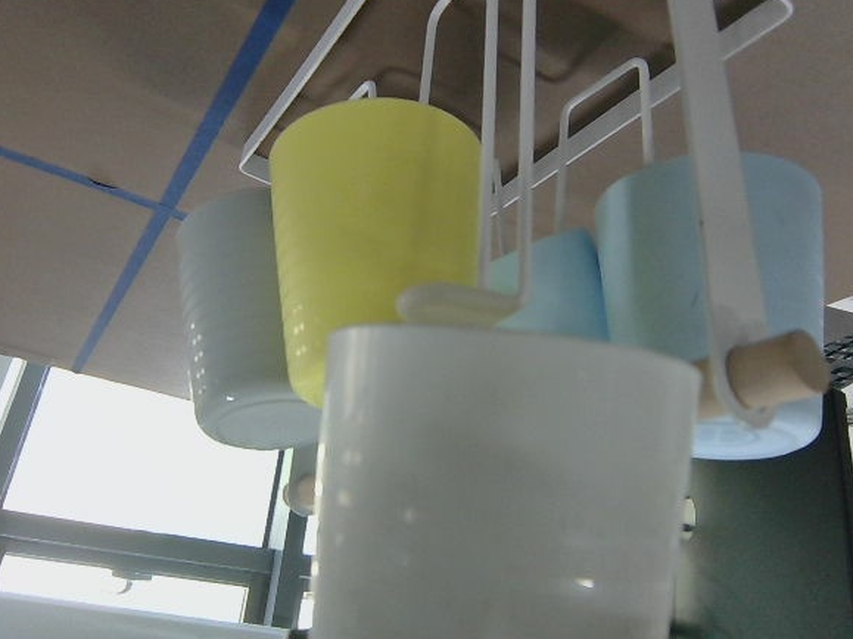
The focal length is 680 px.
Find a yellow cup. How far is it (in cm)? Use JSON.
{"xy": [374, 175], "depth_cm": 19.7}
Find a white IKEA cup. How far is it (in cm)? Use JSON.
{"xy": [503, 470], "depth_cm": 10.3}
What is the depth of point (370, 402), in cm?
11.4
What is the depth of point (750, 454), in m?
0.22
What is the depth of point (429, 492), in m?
0.10
